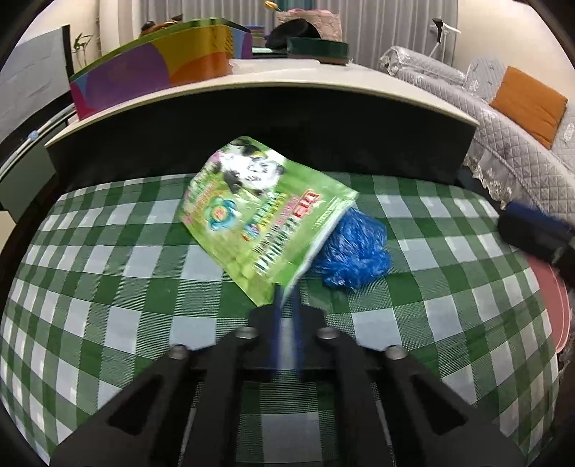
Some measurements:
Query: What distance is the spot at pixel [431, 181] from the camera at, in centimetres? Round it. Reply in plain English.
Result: The camera is separated from the spot at pixel [431, 181] by 23 cm.
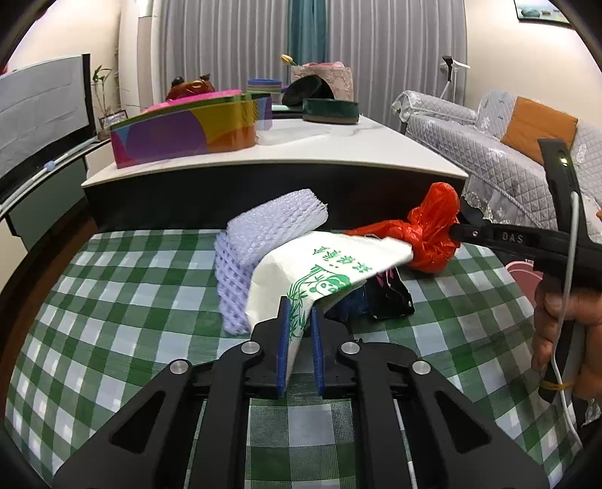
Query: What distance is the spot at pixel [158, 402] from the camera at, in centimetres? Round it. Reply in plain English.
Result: The camera is separated from the spot at pixel [158, 402] by 5 cm.
